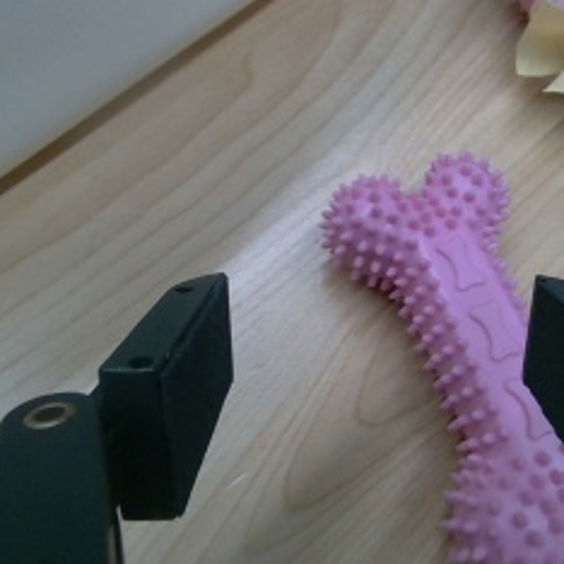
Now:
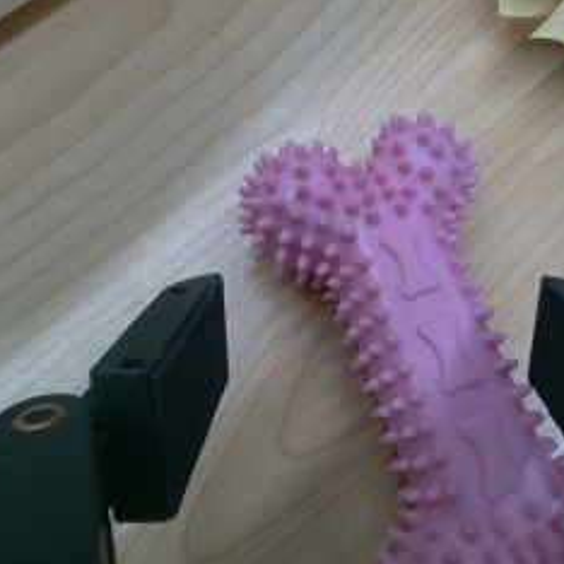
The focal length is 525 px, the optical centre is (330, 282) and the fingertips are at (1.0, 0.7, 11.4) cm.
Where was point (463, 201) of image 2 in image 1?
[499, 218]
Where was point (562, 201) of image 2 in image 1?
out of view
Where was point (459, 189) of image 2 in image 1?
[495, 208]
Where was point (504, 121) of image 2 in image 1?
[526, 158]
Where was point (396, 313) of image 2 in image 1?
[452, 301]
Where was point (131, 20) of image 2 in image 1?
[220, 87]
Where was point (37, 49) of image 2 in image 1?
[149, 112]
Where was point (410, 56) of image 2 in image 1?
[446, 109]
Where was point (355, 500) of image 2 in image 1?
[422, 459]
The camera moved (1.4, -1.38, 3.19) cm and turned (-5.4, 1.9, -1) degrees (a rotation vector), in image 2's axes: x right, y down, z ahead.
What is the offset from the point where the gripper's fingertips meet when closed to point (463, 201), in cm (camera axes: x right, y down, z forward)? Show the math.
Match in image 1: (499, 218)
Lens distortion: small
With the camera's turn undone = (499, 218) rotated by (5.4, -1.9, 1) degrees = (484, 171)
Shift in y = 171 − 201 = -30 px
Pixels from centre = 171 − 282 = -111 px
Depth = (focal length × move down − pixels from centre × move ahead) / shift = (525 × (-1.38) − (-111) × 3.19) / (-30) = (-724.5 − (-354.09)) / (-30) = -370.41 / (-30) = 12.3 cm
Right of the camera = (x − centre x) × depth / focal length = (463 − 330) × 12.3 / 525 = 3.1 cm
Down from the camera = (y − centre y) × depth / focal length = (201 − 282) × 12.3 / 525 = -1.9 cm
Offset = (right, down, depth) − fingertips = (3.1, -1.9, 12.3) − (1.0, 0.7, 11.4) = (2.1, -2.6, 0.9) cm
Between the fingers? no
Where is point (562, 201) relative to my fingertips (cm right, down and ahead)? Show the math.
Match in image 1: out of view, so can't triangulate
Estimated depth ≈ 15.0 cm
Right of the camera = (x − centre x) × depth / focal length = (562 − 330) × 15.0 / 525 = 6.6 cm
Down from the camera = (y − centre y) × depth / focal length = (201 − 282) × 15.0 / 525 = -2.3 cm
Offset = (right, down, depth) − fingertips = (6.6, -2.3, 15.0) − (1.0, 0.7, 11.4) = (5.6, -3.0, 3.6) cm
Between the fingers? no
